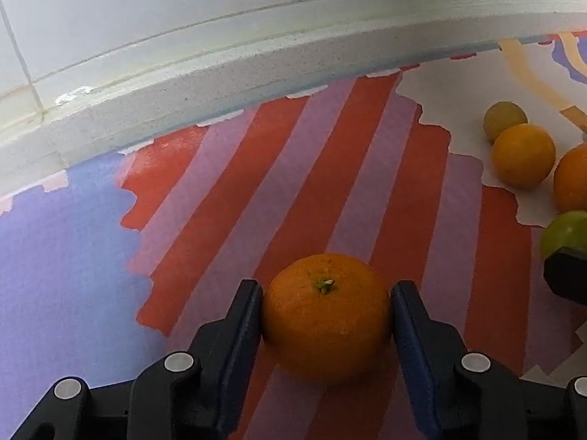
Horizontally in the camera view, the space between the large orange located at [325, 311] and the smaller orange located at [524, 152] lies on which side of the large orange located at [325, 311], right or left? Answer: right
Which side of the large orange located at [325, 311], right or left as the camera sees it, would you poke so that it slides farther from the smaller orange located at [524, 152]? Answer: right
Cropping slivers off the image's upper edge, which object is lost sooner, the smaller orange located at [524, 152] or the large orange located at [325, 311]? Answer: the smaller orange
Would a camera move just long enough to touch the large orange located at [325, 311] be too short to touch the smaller orange located at [524, 152]? Answer: yes
Were both items moved onto the same ray from the camera without changing their distances, which would be the occluder, the large orange located at [325, 311] or the smaller orange located at [524, 152]? Answer: the large orange
If this picture were rotated 90 degrees clockwise, which of the smaller orange located at [524, 152] or the large orange located at [325, 311] would be further left? Answer: the large orange
